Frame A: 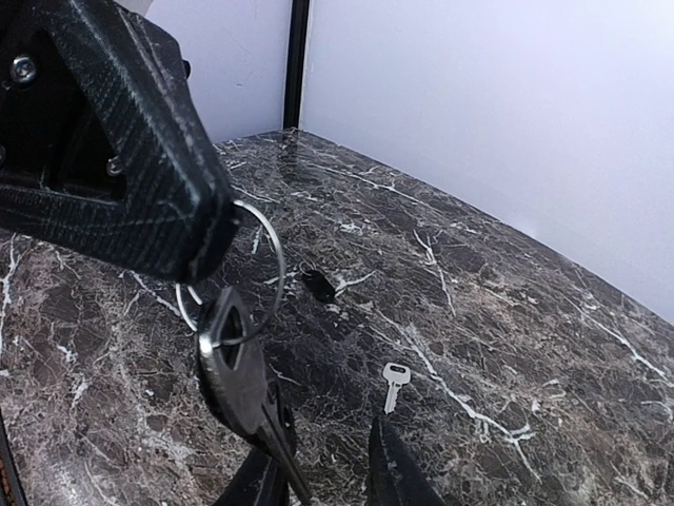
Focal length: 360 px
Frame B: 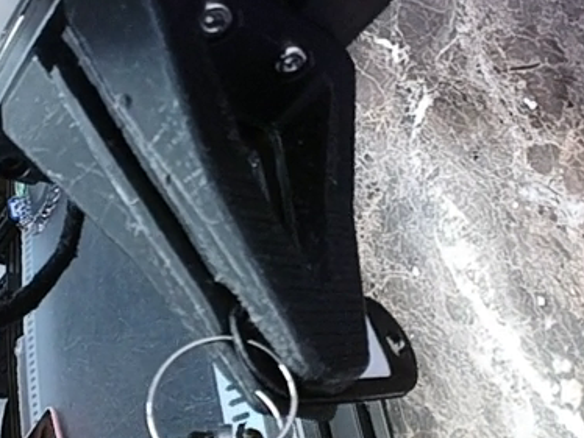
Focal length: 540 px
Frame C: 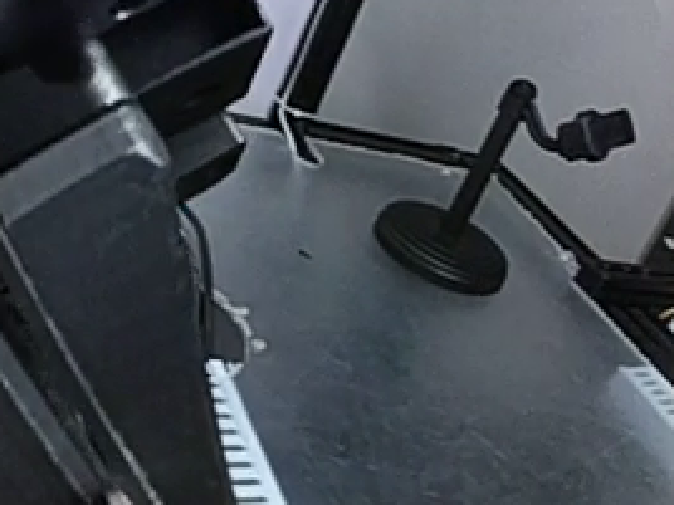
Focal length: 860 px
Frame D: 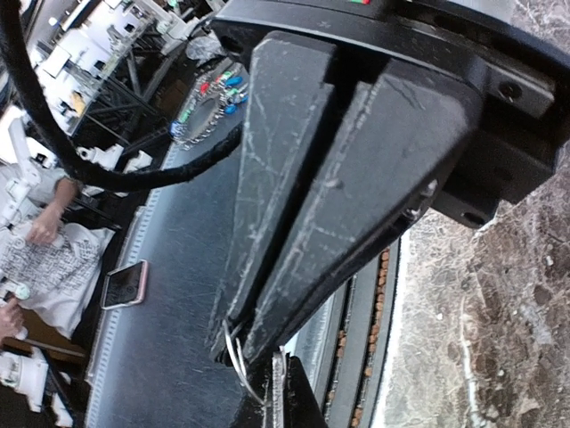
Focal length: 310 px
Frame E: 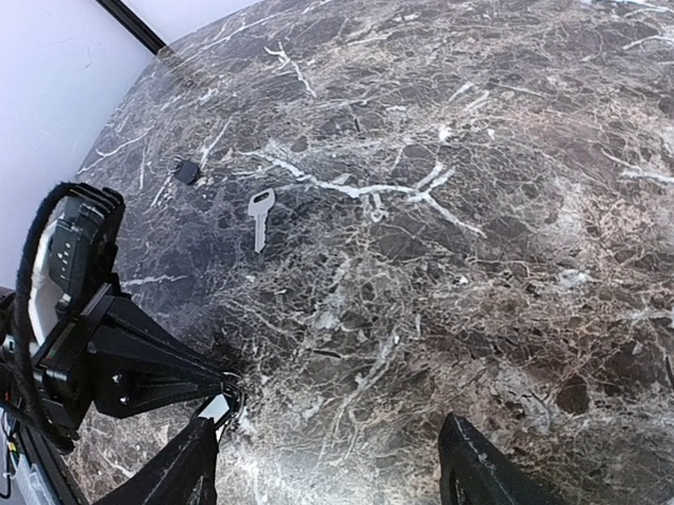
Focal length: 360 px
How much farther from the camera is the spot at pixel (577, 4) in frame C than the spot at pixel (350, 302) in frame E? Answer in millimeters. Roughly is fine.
850 millimetres

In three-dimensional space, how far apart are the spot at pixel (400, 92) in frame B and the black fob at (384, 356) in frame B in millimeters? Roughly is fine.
234 millimetres

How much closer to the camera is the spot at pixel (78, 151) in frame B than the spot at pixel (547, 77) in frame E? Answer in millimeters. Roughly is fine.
112 millimetres

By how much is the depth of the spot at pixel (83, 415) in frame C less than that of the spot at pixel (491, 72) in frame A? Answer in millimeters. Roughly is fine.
424 millimetres

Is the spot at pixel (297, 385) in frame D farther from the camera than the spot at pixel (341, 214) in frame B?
No

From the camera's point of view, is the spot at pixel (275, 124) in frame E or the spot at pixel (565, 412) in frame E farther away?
The spot at pixel (275, 124) in frame E

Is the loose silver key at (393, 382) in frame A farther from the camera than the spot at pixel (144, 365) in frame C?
Yes

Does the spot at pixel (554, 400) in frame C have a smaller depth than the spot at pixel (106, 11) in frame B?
No

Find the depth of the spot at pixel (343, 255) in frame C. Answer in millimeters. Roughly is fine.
617 millimetres

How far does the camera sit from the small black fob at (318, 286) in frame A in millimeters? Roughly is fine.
383 millimetres

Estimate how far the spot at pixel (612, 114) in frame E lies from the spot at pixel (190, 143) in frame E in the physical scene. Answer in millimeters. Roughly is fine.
390 millimetres

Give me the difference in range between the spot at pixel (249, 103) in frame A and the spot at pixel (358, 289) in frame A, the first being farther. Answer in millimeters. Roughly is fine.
399 millimetres

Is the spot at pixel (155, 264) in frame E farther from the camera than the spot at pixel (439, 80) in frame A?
No

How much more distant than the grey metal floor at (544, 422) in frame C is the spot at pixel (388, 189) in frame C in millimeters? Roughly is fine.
229 millimetres

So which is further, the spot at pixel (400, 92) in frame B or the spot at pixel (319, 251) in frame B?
The spot at pixel (400, 92) in frame B

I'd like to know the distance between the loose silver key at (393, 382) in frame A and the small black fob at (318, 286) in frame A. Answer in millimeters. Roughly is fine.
135 millimetres

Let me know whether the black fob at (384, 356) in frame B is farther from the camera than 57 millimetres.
Yes

